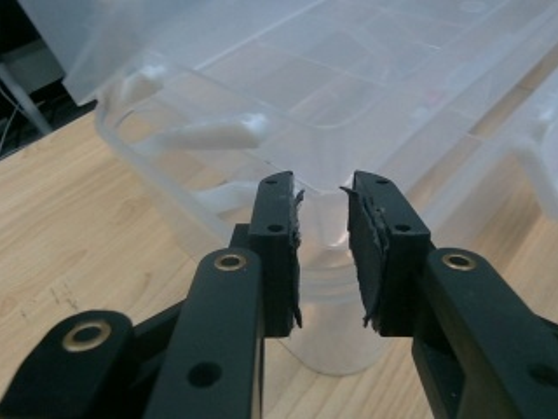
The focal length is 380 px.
Give me the depth of point (x=415, y=273). In centimetres, please. Leave out the unit.
=> 7.9
Distance between point (x=368, y=201) and point (x=546, y=206) please
In centimetres, please. Leave out the unit.
=> 13.2
Point (x=122, y=173): how much farther than point (x=368, y=201) in centimetres? Leave out the unit.
=> 24.4
what is distance of point (x=546, y=206) to the camera
In centimetres, please. Leave out the unit.
=> 17.4
